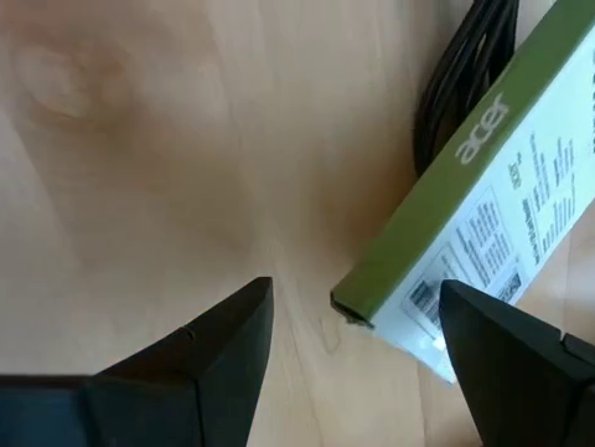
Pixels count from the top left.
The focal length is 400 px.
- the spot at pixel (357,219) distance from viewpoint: 13 cm
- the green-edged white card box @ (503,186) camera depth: 10 cm
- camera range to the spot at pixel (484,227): 10 cm
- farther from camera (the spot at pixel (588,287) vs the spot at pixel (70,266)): The spot at pixel (588,287)
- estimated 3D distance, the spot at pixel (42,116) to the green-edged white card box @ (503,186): 11 cm
